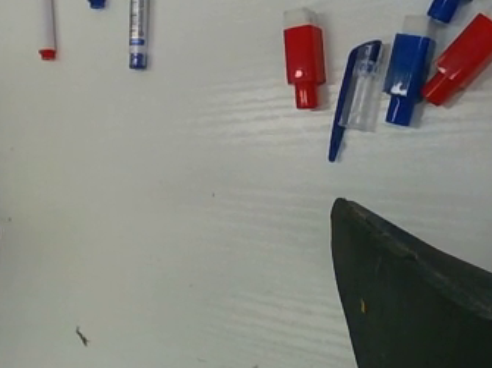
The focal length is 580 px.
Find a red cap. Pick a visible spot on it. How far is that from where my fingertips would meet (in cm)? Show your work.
Where the fingertips would meet: at (161, 216), depth ≈ 14.9 cm
Red cap: at (478, 46), depth ≈ 19.6 cm
Ahead = object depth - fingertip depth = 19.6 - 14.9 = 4.7 cm
Right of the fingertips ≈ 10.6 cm
Down from the fingertips ≈ -5.2 cm
Straight-line distance = √(ahead² + right² + down²) = √(4.7² + 10.6² + (-5.2)²) = 12.7 cm
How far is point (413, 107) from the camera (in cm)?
21.5
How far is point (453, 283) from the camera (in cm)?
9.0
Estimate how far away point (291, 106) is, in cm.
25.2
